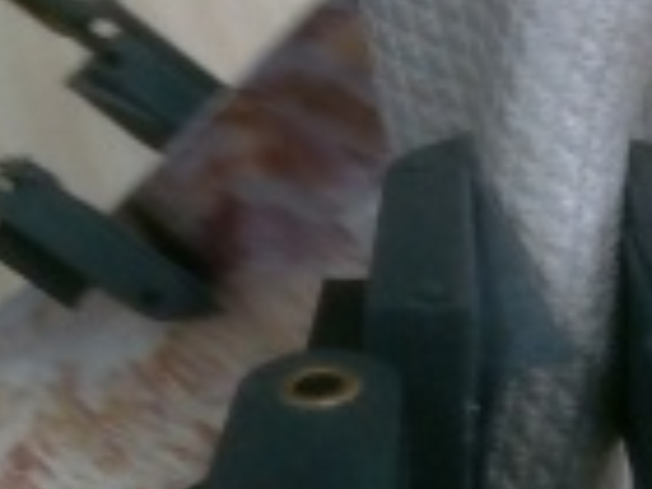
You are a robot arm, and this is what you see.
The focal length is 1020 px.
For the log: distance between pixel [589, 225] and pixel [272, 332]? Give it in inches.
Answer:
4.0
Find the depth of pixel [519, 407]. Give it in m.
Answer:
0.085
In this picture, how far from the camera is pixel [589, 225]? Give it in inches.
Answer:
3.4
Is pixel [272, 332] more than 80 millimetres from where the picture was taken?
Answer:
Yep.
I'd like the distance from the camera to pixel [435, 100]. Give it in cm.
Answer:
9.8
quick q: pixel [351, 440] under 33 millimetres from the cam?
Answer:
Nope.
